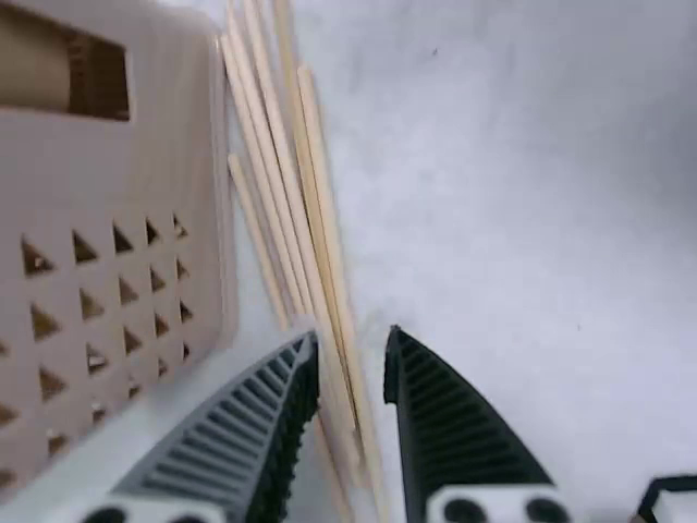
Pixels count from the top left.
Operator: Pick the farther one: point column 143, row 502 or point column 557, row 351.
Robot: point column 557, row 351
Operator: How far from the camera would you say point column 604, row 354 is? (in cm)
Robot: 19.1
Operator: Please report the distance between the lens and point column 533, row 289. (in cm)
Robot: 19.4
